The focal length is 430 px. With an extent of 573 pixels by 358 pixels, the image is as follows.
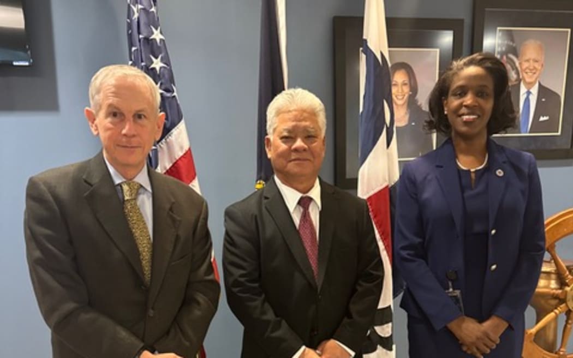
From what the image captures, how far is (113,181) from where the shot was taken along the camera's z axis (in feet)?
4.04

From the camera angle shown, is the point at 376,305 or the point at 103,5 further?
the point at 103,5

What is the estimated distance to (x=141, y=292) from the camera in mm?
1214

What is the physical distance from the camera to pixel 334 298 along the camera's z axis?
1.42 m

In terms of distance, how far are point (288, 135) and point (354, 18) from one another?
3.54ft

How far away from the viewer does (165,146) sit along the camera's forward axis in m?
1.79

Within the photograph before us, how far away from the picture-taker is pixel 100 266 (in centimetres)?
118

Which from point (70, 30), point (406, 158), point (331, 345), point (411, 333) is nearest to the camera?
point (331, 345)

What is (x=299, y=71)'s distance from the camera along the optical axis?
219 centimetres

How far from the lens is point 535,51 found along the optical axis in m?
2.37

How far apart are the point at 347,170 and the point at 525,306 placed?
103cm

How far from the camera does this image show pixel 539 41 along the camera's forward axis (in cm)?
237

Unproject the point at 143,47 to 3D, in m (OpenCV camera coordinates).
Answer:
(-0.58, -0.53, 1.75)

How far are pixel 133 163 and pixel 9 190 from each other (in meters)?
1.13

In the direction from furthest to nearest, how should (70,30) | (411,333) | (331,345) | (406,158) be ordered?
(406,158) > (70,30) > (411,333) > (331,345)

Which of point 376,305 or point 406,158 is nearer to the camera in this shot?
point 376,305

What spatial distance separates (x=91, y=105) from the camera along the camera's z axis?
1.22 meters

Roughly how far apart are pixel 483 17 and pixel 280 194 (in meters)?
1.63

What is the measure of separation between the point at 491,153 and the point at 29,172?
197 centimetres

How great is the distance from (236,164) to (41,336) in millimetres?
1233

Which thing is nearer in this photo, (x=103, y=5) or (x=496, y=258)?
(x=496, y=258)

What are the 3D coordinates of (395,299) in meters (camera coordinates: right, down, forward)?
(0.62, 0.68, 2.44)

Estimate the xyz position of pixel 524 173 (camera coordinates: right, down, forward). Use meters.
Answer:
(0.85, -0.02, 1.55)
